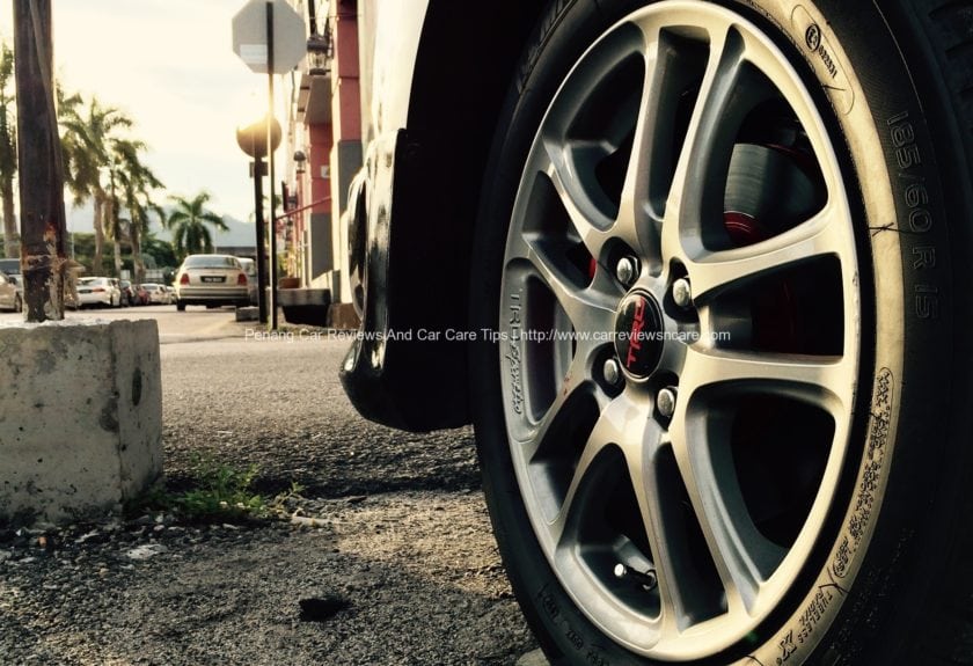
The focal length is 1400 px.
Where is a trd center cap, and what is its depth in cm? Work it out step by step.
Pixel: (638, 334)
Edges: (638, 292), (639, 378)
Size in pixels = √((639 - 638)² + (378 - 292)²) = 86 px
Physical size ≈ 5.4 cm
Distance = focal length · physical size / size in pixels = 1400 · 5.4 / 86 = 87.9 cm
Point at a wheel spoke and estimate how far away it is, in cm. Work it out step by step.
Pixel: (645, 158)
Edges: (636, 250), (657, 28)
Size in pixels = √((657 - 636)² + (250 - 28)²) = 223 px
Physical size ≈ 14.2 cm
Distance = focal length · physical size / size in pixels = 1400 · 14.2 / 223 = 89.1 cm
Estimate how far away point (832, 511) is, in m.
0.857
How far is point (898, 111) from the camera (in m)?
0.852
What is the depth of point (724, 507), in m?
0.874
